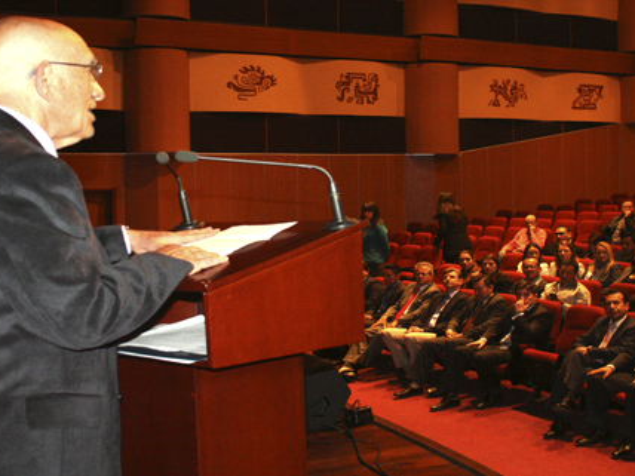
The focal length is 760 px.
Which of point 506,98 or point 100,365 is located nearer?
point 100,365

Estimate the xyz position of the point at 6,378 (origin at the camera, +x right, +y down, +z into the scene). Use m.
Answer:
(-0.41, 0.19, 1.04)

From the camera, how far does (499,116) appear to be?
12.3 m

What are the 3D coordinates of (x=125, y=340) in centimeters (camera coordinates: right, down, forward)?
(-29, 16, 117)

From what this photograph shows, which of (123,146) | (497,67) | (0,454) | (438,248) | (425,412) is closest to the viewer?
(0,454)

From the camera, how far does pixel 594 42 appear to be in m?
13.0

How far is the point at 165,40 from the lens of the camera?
32.5 feet

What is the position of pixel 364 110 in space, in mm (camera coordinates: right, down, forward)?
(706, -1920, 11392)

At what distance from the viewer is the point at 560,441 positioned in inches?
178

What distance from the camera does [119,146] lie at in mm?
10246

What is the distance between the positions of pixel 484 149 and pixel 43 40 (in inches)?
461

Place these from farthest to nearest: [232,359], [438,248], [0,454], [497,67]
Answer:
1. [497,67]
2. [438,248]
3. [232,359]
4. [0,454]

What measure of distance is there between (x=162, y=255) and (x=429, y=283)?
5504mm

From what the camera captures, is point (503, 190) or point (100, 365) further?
point (503, 190)

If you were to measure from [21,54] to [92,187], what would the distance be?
368 inches

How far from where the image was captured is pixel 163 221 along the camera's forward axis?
10.2 m

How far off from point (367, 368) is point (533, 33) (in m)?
8.03

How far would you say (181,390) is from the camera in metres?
1.55

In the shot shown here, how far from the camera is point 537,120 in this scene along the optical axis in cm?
1277

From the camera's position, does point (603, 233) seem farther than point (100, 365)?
Yes

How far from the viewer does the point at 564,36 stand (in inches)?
503

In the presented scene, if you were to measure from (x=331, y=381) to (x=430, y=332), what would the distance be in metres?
2.73

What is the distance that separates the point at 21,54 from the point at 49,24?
60 millimetres
